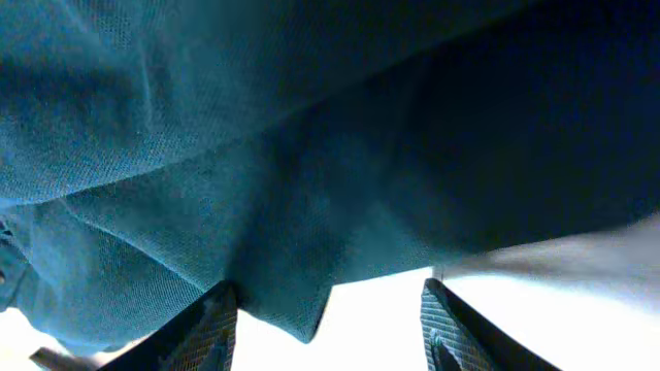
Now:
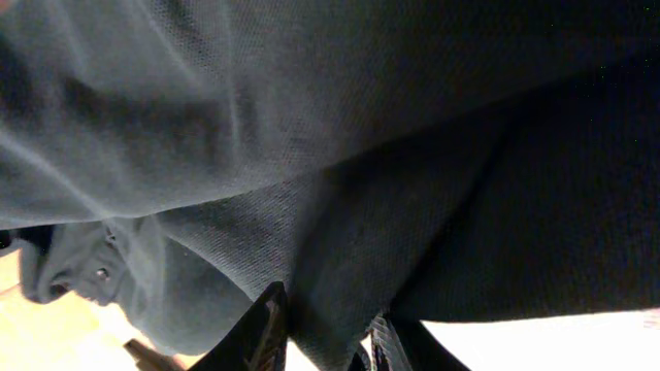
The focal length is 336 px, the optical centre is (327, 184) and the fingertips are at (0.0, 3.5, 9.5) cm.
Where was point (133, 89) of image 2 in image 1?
[21, 53]
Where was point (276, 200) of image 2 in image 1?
[200, 174]
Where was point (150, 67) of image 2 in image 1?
[42, 28]
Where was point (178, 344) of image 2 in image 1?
[100, 339]
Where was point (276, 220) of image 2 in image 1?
[202, 196]
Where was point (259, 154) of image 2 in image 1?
[175, 122]
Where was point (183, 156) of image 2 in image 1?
[89, 128]
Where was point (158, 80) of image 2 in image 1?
[53, 44]
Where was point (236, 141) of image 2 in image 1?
[149, 109]
